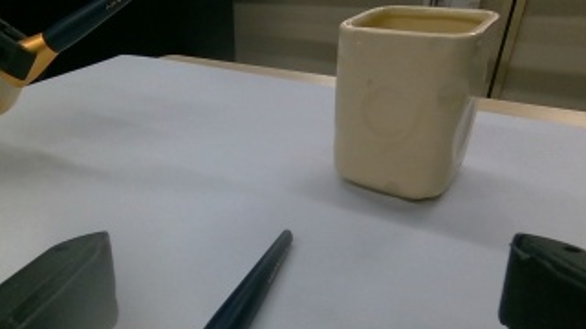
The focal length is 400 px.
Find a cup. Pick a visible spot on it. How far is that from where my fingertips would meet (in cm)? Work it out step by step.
Where the fingertips would meet: at (301, 241), depth ≈ 11.2 cm
Cup: at (412, 48), depth ≈ 21.7 cm
Ahead = object depth - fingertip depth = 21.7 - 11.2 = 10.5 cm
Right of the fingertips ≈ 6.9 cm
Down from the fingertips ≈ -10.0 cm
Distance = √(ahead² + right² + down²) = √(10.5² + 6.9² + (-10.0)²) = 16.1 cm
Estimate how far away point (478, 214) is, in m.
0.259
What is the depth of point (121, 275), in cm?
23.3
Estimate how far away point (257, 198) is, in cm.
29.0
